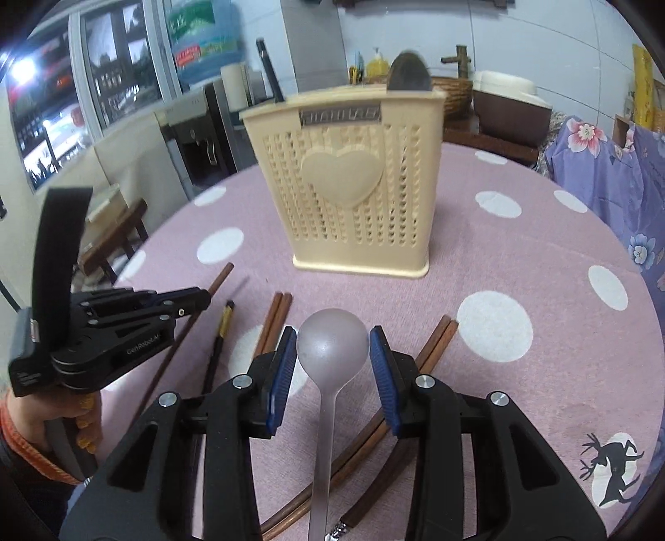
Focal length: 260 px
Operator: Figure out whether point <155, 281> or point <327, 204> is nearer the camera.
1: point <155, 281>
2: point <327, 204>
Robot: 2
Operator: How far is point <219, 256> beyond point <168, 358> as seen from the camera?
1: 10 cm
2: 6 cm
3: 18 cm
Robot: 1
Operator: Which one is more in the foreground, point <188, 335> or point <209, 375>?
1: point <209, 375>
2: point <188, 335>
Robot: 1
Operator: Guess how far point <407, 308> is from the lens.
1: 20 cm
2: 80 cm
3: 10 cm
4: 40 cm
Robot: 1
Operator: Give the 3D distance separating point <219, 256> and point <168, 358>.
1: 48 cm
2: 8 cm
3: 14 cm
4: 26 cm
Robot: 3
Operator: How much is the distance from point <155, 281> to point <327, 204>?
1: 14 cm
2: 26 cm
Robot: 2
